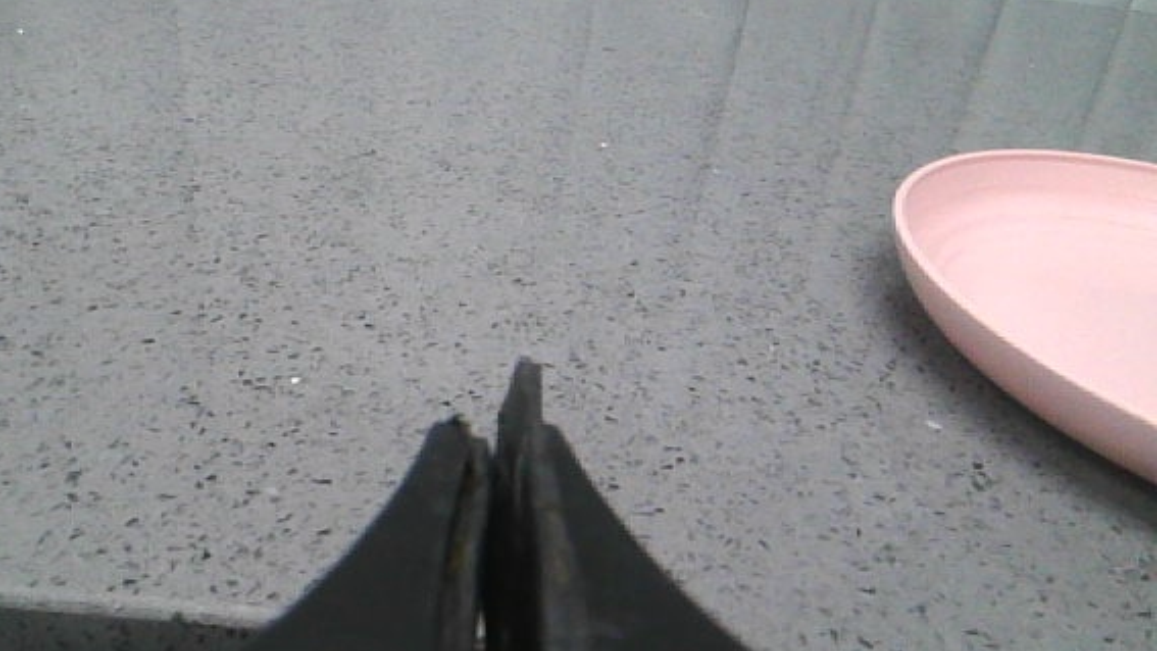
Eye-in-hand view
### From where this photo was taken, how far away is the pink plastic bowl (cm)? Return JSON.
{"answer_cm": 32.7}

